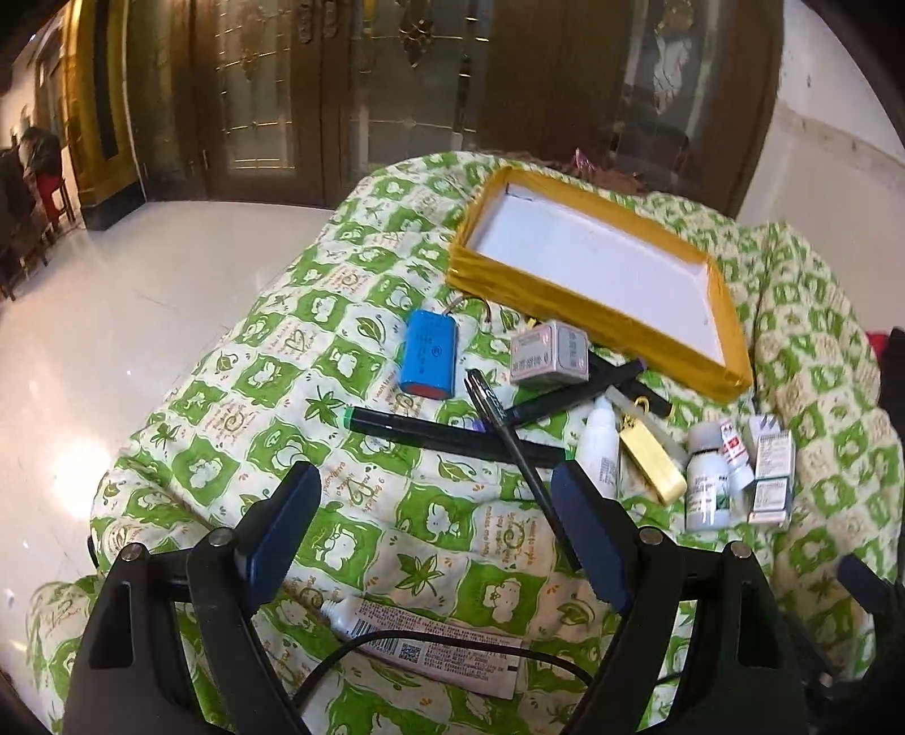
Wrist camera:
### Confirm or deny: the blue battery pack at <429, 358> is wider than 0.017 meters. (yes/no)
yes

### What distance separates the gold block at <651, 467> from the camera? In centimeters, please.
18.2 centimeters

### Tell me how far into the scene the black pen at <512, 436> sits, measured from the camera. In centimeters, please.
20.4 centimeters

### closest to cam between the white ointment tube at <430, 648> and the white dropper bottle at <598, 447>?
the white ointment tube

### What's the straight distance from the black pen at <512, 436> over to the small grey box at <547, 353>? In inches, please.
2.2 inches

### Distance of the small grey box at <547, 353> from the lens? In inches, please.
8.3 inches

